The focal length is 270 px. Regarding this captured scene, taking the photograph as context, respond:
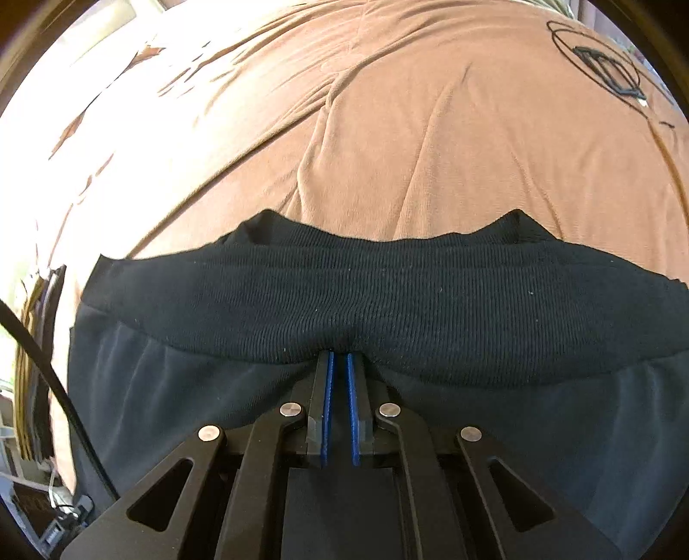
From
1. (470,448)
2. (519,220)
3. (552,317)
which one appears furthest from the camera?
(519,220)

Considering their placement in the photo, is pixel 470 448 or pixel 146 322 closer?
pixel 470 448

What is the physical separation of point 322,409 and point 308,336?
0.04 m

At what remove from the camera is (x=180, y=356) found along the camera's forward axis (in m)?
0.14

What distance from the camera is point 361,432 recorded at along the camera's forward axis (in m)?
0.07

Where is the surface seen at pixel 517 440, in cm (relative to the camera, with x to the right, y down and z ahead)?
(7.4, 6.4, 8.5)

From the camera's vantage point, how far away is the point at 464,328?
0.333 feet

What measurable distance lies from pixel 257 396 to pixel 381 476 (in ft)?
0.22

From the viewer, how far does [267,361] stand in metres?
0.12

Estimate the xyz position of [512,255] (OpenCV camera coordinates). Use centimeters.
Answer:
(8.0, -1.6, 11.0)

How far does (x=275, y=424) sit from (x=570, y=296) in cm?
13.2

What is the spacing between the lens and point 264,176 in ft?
0.66

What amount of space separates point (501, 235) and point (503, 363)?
0.226 ft

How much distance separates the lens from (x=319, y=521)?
8.6 centimetres

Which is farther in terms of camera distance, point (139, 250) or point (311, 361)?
point (139, 250)

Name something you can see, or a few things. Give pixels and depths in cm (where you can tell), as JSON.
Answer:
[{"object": "ribbed waistband", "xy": [344, 284], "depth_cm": 12.3}, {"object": "coiled black cable", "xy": [603, 64]}, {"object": "smoother dark cloth", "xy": [172, 387], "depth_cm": 12.7}, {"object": "blanket", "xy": [387, 129], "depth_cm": 18.8}]

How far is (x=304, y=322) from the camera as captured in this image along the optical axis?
0.12 meters

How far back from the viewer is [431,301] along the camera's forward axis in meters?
0.11
